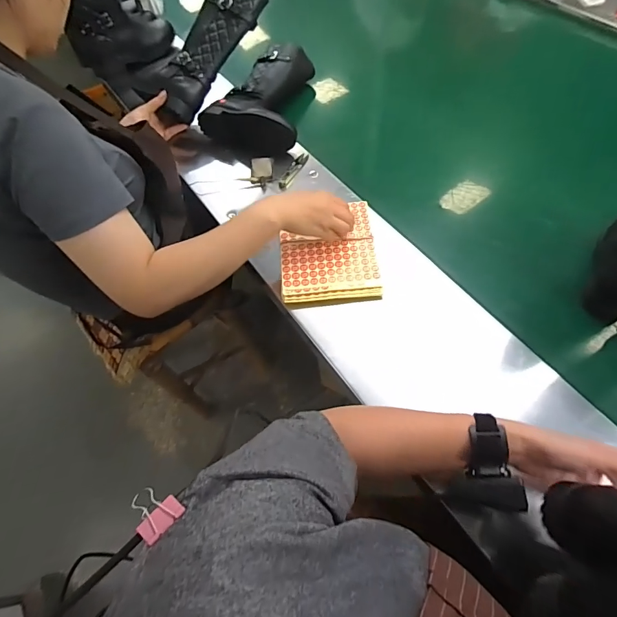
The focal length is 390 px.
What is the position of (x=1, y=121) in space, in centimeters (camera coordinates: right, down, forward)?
(-33.6, -20.4, 43.1)

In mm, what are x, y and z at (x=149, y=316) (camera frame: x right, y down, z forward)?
(-233, 12, 575)

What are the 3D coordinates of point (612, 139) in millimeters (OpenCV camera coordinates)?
(848, -471, 1096)

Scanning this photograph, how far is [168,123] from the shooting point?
852 millimetres

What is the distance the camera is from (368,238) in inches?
25.75

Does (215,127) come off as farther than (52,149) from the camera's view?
Yes

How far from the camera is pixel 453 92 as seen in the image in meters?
1.510

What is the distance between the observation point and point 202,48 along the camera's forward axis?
81.1cm

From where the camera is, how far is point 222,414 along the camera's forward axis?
53.07 inches

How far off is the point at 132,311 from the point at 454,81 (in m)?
1.491

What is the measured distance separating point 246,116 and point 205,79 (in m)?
0.132

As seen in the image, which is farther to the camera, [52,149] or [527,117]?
[527,117]

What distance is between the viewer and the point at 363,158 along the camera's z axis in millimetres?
2181

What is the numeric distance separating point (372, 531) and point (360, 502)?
302 mm

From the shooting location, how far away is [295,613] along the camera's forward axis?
195mm

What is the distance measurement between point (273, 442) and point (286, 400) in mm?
1052

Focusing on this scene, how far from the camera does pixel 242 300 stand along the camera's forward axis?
1.329 m

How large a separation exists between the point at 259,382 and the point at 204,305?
20.74 inches

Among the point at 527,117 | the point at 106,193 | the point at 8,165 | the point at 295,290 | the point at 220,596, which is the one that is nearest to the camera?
the point at 220,596

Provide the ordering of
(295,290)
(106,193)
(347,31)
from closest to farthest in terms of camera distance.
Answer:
(106,193), (295,290), (347,31)

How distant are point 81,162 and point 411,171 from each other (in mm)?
1555

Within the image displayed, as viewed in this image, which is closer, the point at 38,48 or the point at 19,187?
the point at 19,187

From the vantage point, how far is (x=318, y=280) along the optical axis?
61.8 cm
